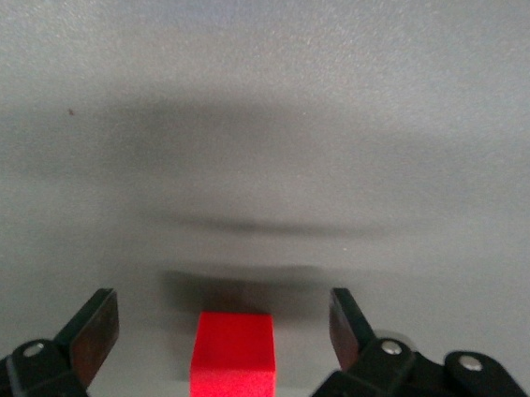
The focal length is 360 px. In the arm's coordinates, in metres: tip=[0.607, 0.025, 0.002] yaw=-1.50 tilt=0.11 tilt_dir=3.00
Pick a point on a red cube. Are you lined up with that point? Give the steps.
Red cube: at (232, 364)
Spot straight below the gripper: (218, 293)
Error right in the image ≈ 0.008 m
Error up in the image ≈ -0.012 m
Image right, in the arm's axes = (cos(yaw), sin(yaw)) = (cos(-1.50), sin(-1.50)) = (0.071, -0.997)
Image up, in the arm's axes = (-sin(yaw), cos(yaw)) = (0.997, 0.071)
Move = error right · image right + error up · image up = 0.008 · (0.071, -0.997) + (-0.012) · (0.997, 0.071) = (-0.011, -0.009) m
Target = tip + move = (0.607, 0.025) + (-0.011, -0.009) = (0.596, 0.016) m
Distance to move = √((-0.011)² + (-0.009)²) = 0.014 m
Lined up (within 0.02 m)? 0.014 < 0.02, so yes
